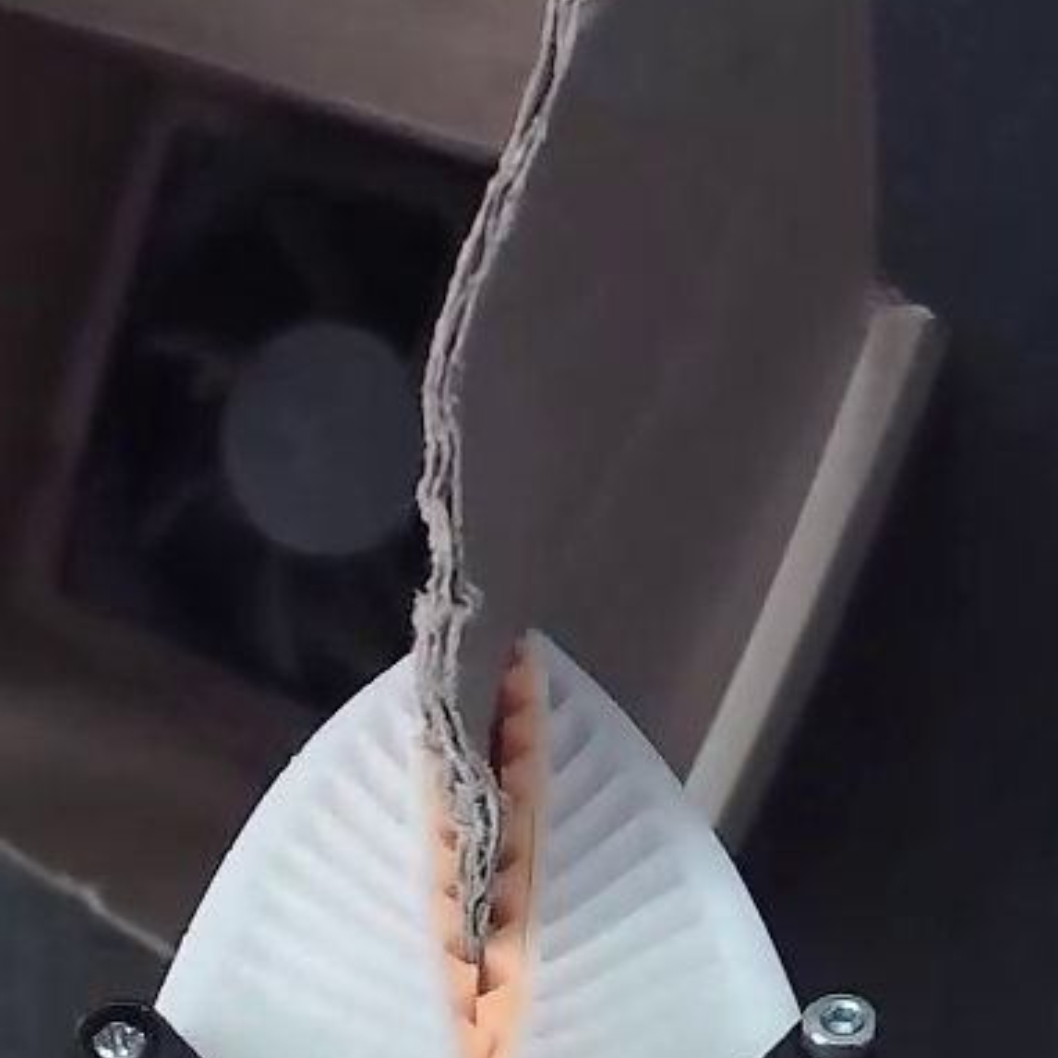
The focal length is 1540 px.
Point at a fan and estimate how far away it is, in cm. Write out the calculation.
Position in the image: (308, 438)
Opposite edges: (224, 659), (325, 153)
Apparent span = √((325 - 224)² + (659 - 153)²) = 516 px
Real span ≈ 10.0 cm
Depth = focal length × real span / apparent span = 1540 × 10.0 / 516 = 29.8 cm
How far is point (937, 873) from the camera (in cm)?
25.7
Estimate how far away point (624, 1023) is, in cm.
10.4
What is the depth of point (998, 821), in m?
0.253
